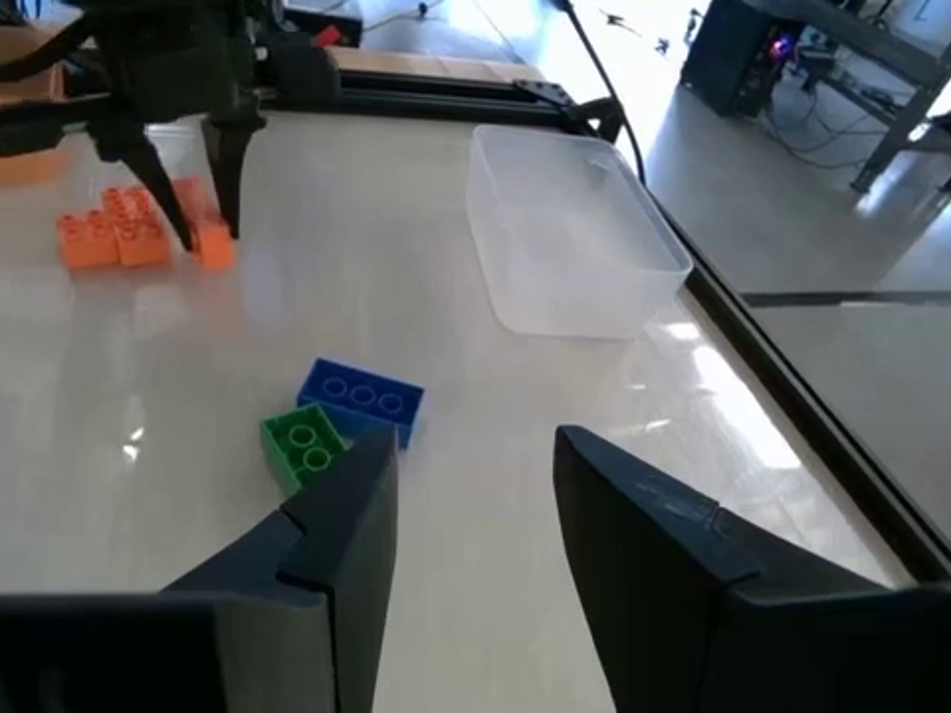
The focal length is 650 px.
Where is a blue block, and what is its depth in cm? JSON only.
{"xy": [365, 399], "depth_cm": 35.8}
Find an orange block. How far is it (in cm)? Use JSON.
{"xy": [88, 240], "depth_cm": 40.3}
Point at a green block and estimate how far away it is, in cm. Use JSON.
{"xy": [304, 444], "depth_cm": 32.1}
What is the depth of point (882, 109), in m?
2.74
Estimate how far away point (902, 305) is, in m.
2.12
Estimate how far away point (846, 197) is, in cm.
267.4
